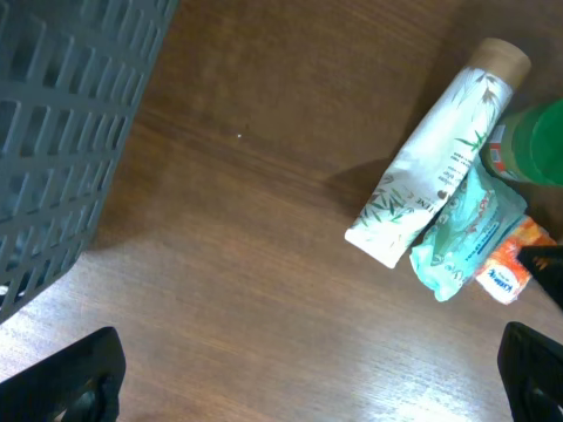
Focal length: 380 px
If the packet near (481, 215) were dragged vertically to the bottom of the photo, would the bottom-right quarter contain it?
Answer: yes
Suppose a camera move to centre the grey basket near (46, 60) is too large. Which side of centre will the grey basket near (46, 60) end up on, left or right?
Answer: right
